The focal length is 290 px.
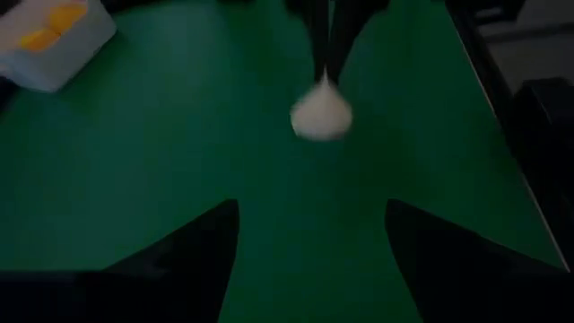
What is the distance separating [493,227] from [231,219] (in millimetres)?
227

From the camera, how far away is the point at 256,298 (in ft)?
0.79

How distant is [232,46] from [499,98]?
0.35 meters

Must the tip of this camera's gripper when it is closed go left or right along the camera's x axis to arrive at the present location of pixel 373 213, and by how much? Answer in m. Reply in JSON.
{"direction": "right", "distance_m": 0.065}

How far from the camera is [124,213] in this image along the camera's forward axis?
31.9 cm

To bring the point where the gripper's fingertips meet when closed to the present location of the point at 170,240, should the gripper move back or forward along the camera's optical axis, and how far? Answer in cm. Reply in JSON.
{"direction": "back", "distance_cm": 3.8}

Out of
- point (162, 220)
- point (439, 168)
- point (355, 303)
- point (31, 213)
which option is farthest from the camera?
point (31, 213)

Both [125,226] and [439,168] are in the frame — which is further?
[125,226]

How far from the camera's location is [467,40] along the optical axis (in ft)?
1.10

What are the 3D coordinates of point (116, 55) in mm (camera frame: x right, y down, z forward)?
(-300, -189, 500)

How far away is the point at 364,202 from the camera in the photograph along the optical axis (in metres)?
0.26

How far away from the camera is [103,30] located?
1.718 ft

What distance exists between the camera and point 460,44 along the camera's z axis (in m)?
0.33

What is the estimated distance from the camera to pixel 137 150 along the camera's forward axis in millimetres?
365

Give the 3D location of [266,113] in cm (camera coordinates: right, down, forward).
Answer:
(-2.6, -6.1, 34.8)

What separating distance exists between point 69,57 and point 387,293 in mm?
585

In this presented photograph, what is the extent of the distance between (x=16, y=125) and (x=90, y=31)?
0.639ft

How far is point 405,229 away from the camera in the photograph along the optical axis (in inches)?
3.59

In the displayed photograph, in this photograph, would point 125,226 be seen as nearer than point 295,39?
Yes

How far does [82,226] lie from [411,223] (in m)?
0.36

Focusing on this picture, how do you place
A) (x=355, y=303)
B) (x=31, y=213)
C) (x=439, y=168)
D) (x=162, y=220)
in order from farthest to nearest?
(x=31, y=213), (x=162, y=220), (x=439, y=168), (x=355, y=303)

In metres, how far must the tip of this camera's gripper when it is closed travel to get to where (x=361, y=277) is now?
0.15

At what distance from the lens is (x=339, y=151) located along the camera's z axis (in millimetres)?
298

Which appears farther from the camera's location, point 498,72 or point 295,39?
point 295,39

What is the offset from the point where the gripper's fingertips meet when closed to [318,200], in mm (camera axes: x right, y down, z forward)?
(18, 15, 165)

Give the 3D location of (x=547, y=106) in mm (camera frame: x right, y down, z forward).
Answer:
(194, -43, 216)

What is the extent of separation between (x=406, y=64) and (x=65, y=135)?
0.47 meters
